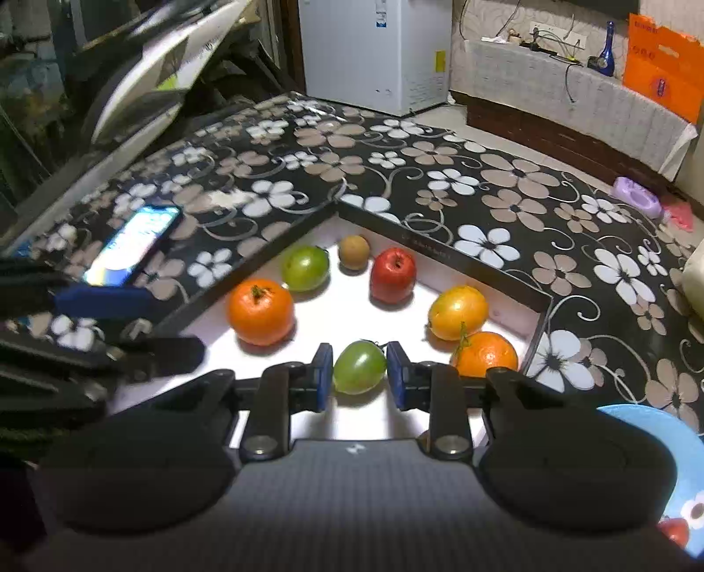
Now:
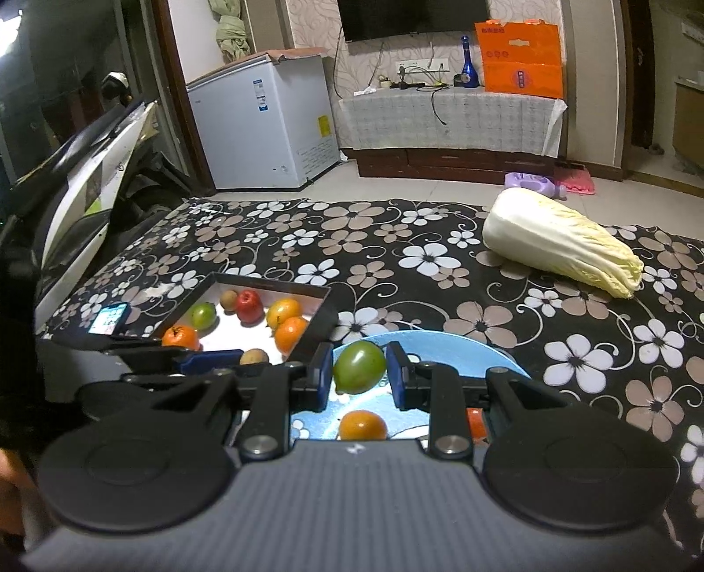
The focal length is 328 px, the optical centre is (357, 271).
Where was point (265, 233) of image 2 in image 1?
[400, 159]
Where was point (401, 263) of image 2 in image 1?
[596, 271]
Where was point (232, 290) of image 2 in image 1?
[362, 237]
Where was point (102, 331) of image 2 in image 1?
[134, 243]
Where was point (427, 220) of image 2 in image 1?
[611, 218]
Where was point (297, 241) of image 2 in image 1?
[450, 185]
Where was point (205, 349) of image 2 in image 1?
[301, 328]
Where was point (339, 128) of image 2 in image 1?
[454, 69]
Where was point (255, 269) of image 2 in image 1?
[390, 208]
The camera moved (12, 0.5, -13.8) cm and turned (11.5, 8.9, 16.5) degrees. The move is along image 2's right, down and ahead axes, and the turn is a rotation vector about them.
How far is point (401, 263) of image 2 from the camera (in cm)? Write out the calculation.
In image 1: (596, 271)
Lens distortion: too large to triangulate
Depth by eye ≈ 40.6 cm
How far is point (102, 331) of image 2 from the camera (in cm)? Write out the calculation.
In image 1: (134, 243)
Lens distortion: too large to triangulate
Depth by eye ≈ 37.1 cm
